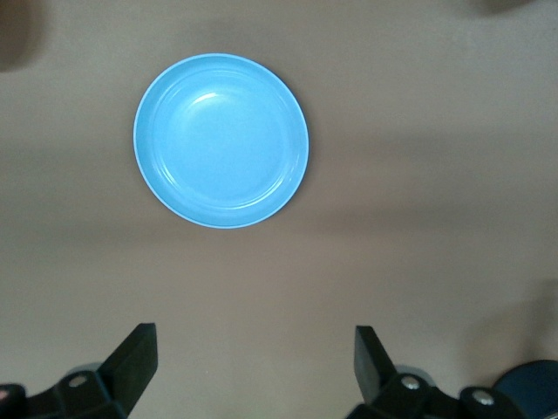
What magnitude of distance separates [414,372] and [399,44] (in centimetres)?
47.4

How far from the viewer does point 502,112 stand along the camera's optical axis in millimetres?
393

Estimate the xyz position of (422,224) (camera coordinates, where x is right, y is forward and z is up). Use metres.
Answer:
(0.185, 0.442, -0.018)

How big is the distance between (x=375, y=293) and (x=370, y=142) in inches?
8.42

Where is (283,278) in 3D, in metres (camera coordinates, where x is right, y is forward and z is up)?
(0.004, 0.469, -0.094)

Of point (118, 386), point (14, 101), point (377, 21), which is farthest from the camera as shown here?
point (14, 101)

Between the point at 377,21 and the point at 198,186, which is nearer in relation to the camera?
the point at 377,21

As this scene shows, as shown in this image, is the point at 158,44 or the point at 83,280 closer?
the point at 158,44

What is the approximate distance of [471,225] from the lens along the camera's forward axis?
17.44 inches

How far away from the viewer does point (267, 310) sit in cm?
48.7

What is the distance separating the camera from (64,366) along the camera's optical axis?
52.2 centimetres

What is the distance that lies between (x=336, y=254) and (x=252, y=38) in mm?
283

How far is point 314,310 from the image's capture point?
48.8 cm

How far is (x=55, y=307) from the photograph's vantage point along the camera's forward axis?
484mm

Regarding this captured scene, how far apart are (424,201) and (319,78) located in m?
0.202

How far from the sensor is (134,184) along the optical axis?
16.58 inches

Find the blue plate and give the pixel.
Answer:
(220, 140)

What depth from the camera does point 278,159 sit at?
40.5cm
